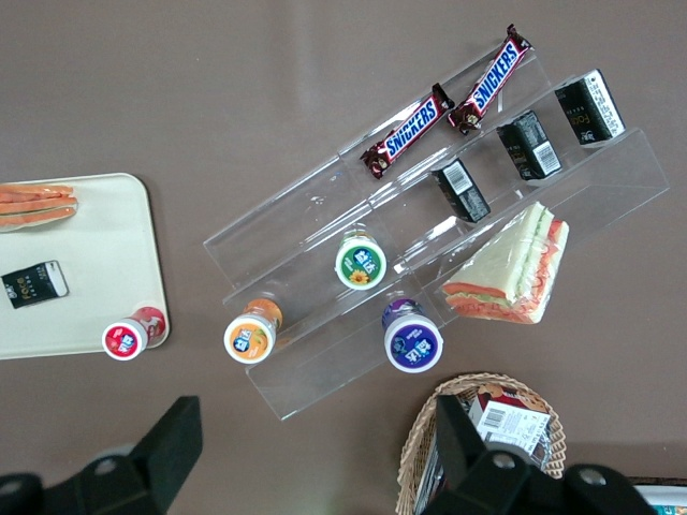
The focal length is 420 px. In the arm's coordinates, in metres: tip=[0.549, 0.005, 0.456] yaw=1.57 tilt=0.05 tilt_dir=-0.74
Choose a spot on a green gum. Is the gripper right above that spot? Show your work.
Green gum: at (361, 263)
Where the gripper would land: (349, 262)
Error right in the image ≈ 0.013 m
Error up in the image ≈ -0.001 m
Image right, in the arm's axes = (cos(yaw), sin(yaw)) = (cos(1.57), sin(1.57)) = (0.001, 1.000)
Image up, in the arm's axes = (-sin(yaw), cos(yaw)) = (-1.000, 0.001)
Move = error right * image right + error up * image up = 0.013 * (0.001, 1.000) + (-0.001) * (-1.000, 0.001) = (0.001, 0.013) m
New position = tip + move = (0.549, 0.005) + (0.001, 0.013) = (0.550, 0.018) m
Distance to move = sqrt(0.001^2 + 0.013^2) = 0.013 m
Lined up (within 0.02 m)? 0.013 < 0.02, so yes
